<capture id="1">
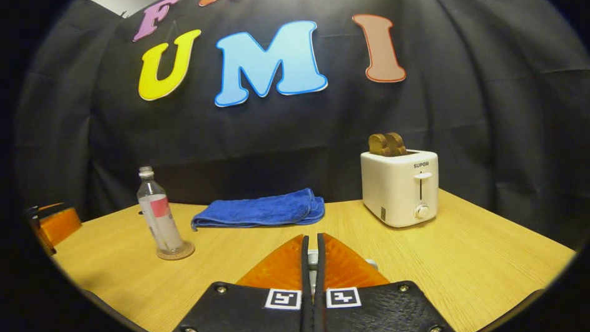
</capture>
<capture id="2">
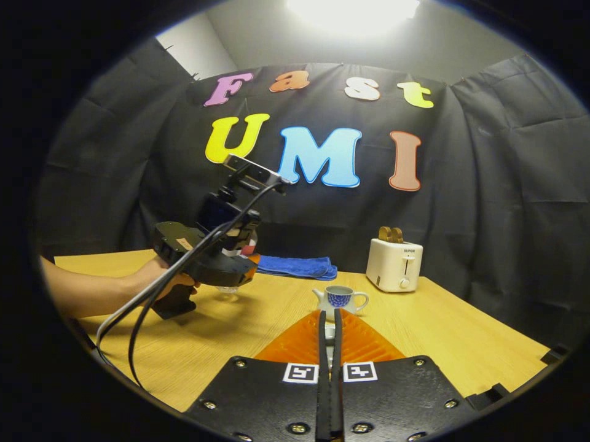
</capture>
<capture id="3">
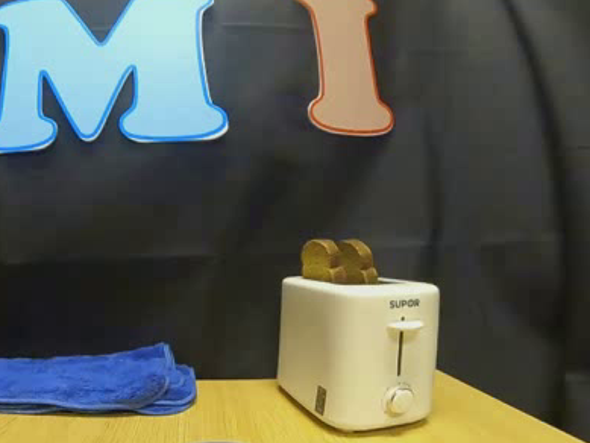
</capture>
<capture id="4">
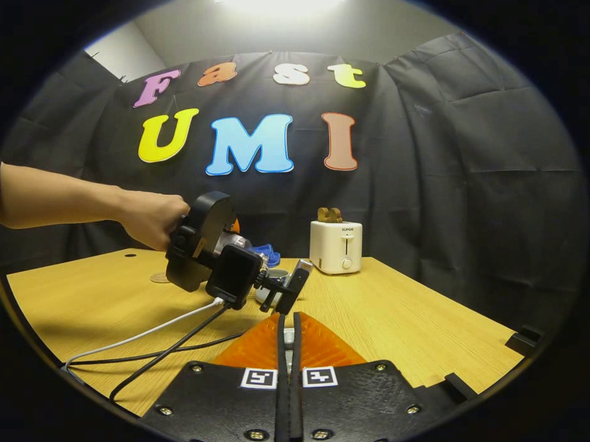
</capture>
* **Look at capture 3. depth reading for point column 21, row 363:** 55.2 cm.
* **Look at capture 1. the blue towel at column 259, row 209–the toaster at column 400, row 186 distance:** 35.4 cm.
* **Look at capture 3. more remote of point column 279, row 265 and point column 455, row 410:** Point column 279, row 265.
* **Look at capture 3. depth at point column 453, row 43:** 80.3 cm.
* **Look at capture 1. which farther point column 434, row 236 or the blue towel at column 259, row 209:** The blue towel at column 259, row 209.
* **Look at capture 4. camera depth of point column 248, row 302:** 36.0 cm.
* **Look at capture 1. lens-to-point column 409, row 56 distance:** 49.8 cm.
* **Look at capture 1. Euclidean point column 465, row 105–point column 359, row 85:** 36.7 cm.
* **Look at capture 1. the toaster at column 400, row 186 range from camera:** 33.9 cm.
